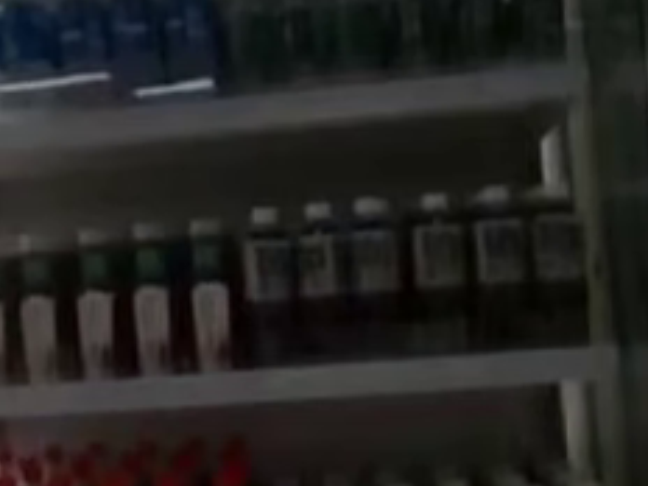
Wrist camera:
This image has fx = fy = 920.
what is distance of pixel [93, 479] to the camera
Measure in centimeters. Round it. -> 120
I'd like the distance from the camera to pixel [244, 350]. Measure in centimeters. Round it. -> 116
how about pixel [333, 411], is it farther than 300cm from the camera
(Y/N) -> N
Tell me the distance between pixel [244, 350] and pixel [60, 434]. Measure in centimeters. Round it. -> 45
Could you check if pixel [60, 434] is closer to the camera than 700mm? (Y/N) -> N
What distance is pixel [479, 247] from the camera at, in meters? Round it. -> 1.17
